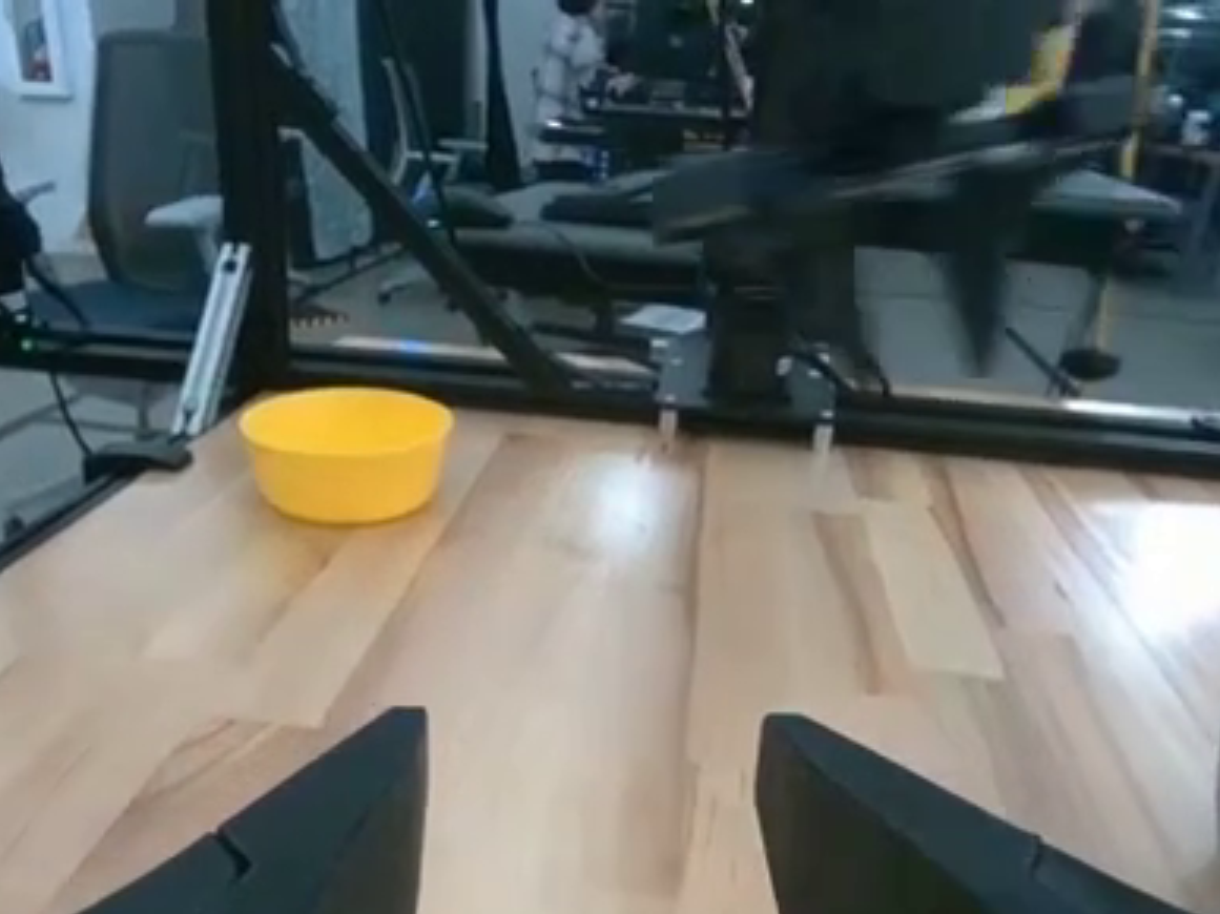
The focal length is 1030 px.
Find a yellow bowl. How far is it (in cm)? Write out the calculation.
Position in the image: (370, 483)
Endpoints: (250, 455), (442, 455)
Size in pixels = 442 - 250 = 192 px
Physical size ~ 10.6 cm
Depth = focal length * physical size / size in pixels = 1030 * 10.6 / 192 = 56.9 cm
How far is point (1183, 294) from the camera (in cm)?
441.5
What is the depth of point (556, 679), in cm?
44.0
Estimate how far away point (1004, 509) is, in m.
0.64
